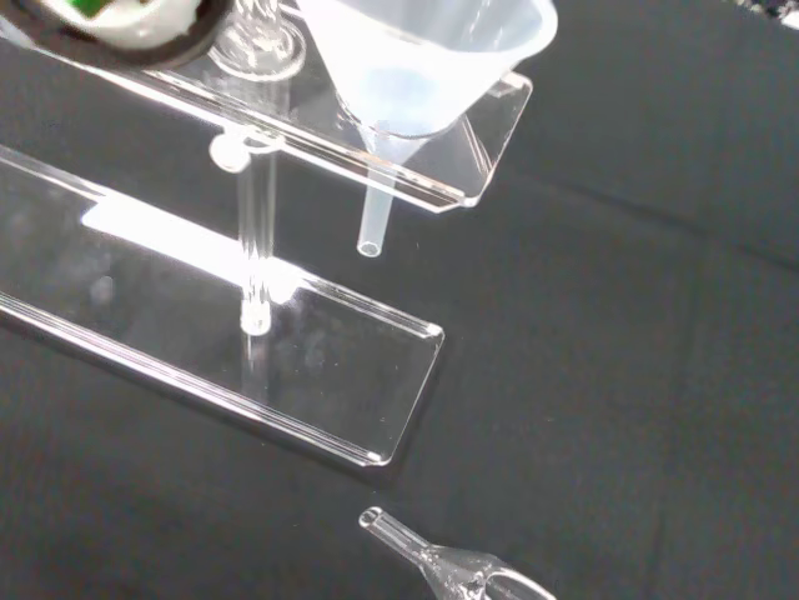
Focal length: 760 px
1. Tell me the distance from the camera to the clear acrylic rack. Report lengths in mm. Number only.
426
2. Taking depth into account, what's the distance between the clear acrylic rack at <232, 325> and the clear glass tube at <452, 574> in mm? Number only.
177
